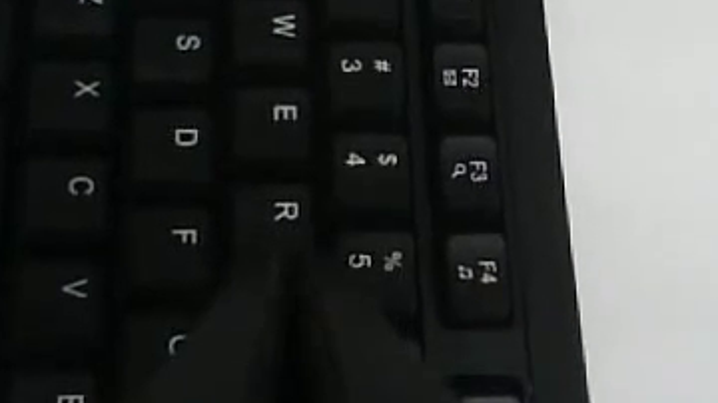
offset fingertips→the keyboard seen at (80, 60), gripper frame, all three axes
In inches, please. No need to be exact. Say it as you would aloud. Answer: Left two inches, up one inch and forward three inches.
